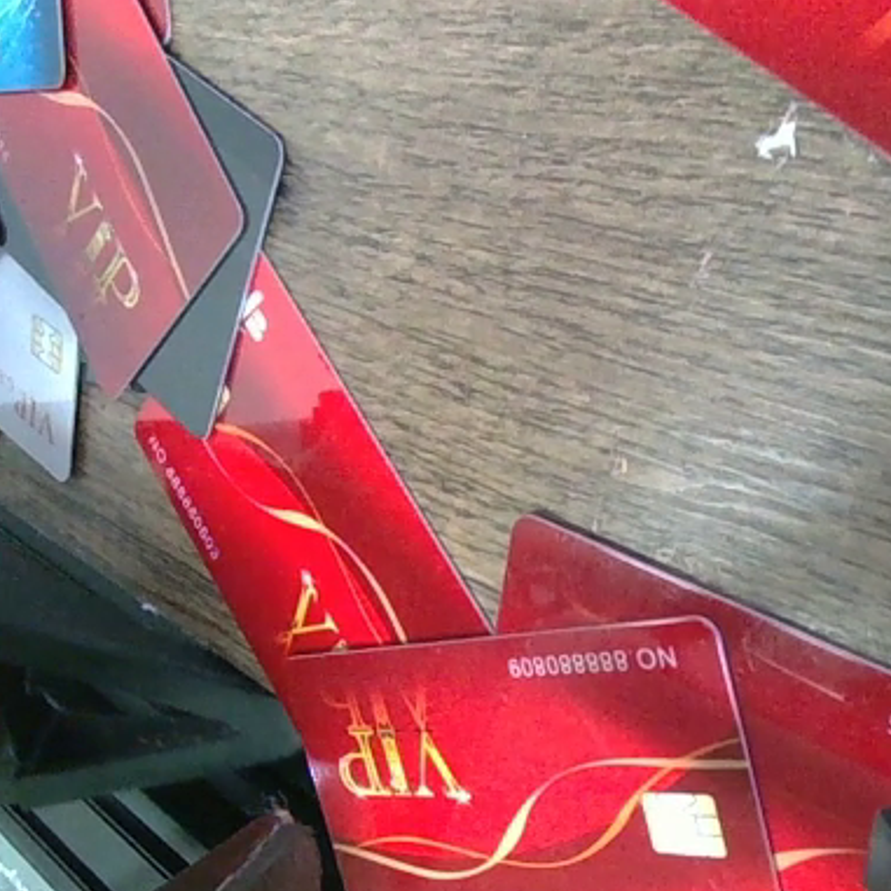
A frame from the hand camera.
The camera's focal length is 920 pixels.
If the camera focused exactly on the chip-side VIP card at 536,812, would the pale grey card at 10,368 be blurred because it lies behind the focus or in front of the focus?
behind the focus

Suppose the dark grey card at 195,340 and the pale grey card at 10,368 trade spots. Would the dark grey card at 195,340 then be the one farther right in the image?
no

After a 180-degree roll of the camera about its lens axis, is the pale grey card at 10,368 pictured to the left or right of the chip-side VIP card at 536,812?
right

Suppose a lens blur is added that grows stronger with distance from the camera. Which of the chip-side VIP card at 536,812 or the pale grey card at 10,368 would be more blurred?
the pale grey card

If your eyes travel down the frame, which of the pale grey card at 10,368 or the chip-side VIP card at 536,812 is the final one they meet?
the chip-side VIP card

